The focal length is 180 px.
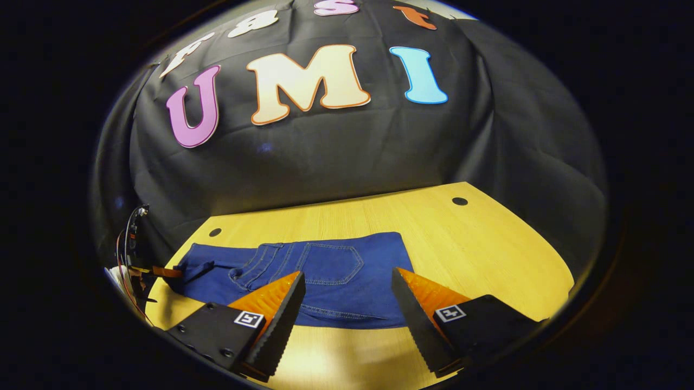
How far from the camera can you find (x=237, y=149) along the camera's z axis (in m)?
0.47

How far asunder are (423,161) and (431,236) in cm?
32.2

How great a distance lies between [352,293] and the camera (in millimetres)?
246

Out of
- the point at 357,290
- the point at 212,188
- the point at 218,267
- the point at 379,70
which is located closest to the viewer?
the point at 357,290

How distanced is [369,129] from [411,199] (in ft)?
0.98

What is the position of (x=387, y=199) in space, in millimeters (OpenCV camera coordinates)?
(140, 0, 597)

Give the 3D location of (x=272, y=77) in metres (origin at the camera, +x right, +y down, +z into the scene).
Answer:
(-0.234, -0.430, 0.373)

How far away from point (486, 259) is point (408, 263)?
0.20 m

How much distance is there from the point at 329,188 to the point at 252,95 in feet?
1.49

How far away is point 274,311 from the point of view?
77 millimetres

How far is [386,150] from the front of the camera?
0.54 meters

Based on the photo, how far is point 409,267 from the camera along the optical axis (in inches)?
11.10

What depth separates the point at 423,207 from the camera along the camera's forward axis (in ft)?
1.69

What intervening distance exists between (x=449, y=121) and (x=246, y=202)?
85.8 cm

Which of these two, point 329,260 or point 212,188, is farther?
point 212,188

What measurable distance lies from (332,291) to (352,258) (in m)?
0.09

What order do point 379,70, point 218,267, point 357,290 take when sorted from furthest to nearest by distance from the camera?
point 379,70 → point 218,267 → point 357,290

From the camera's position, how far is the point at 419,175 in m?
0.60

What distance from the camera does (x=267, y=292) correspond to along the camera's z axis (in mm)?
99

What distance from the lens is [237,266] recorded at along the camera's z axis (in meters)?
0.32

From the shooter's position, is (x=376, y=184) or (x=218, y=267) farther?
(x=376, y=184)

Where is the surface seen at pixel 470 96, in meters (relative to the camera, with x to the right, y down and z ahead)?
(0.505, -0.483, 0.452)

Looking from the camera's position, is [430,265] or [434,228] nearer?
[430,265]
